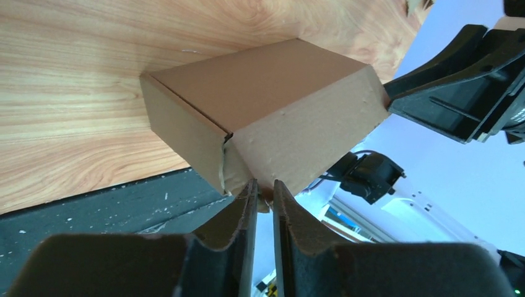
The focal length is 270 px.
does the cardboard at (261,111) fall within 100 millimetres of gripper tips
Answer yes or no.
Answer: yes
